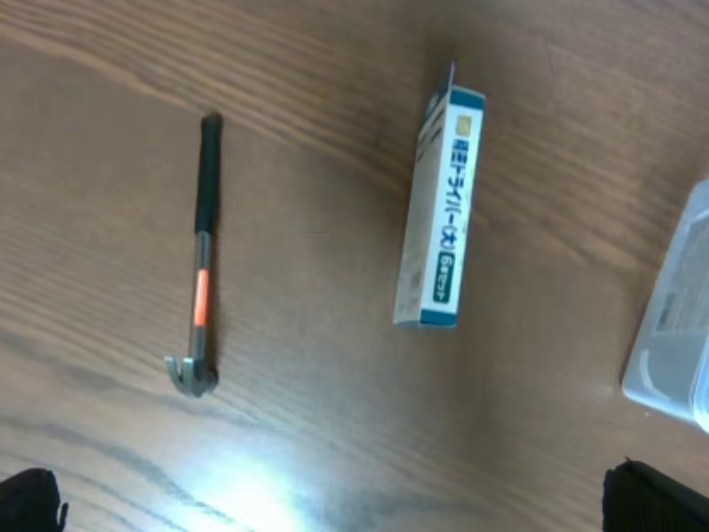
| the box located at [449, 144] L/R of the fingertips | right |
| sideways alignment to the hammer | left: 84 mm |
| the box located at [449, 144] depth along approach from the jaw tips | 240 mm |
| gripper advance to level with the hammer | 200 mm |
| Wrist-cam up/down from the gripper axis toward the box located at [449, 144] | up |
